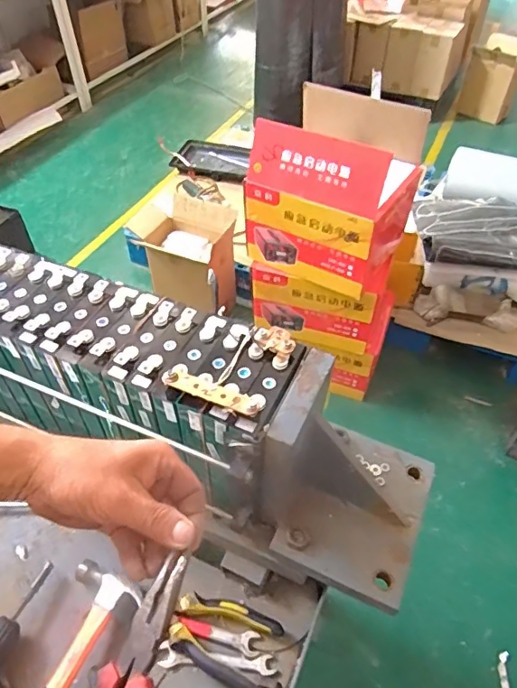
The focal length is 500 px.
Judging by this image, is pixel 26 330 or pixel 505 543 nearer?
pixel 26 330

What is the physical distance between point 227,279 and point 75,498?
5.058 feet

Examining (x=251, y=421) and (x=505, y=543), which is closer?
(x=251, y=421)

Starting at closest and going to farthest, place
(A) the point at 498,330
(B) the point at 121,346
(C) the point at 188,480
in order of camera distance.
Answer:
(C) the point at 188,480 → (B) the point at 121,346 → (A) the point at 498,330

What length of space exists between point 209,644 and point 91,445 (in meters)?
0.398

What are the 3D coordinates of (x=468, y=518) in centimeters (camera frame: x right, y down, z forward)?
(59.9, 49.9, 143.4)

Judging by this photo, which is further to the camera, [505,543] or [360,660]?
[505,543]

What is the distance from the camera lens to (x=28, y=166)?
259.4cm

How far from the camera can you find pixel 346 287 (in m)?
1.331

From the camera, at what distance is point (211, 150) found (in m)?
2.484

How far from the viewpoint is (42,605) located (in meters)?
0.664

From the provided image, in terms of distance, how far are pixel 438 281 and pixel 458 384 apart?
1.189 feet

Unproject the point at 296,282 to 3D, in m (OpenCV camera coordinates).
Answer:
(0.107, -0.172, 1.400)

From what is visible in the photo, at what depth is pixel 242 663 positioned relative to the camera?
622mm

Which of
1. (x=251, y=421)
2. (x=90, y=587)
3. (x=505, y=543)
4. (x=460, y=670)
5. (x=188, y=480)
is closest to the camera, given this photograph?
(x=188, y=480)

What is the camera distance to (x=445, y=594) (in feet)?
4.277

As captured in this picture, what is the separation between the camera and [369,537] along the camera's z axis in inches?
24.12

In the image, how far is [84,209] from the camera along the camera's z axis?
8.217ft

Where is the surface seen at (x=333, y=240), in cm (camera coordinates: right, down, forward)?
(18.5, -25.4, 123.5)

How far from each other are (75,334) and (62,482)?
10.23 inches

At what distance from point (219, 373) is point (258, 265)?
3.030 feet

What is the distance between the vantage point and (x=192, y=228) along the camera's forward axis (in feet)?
5.889
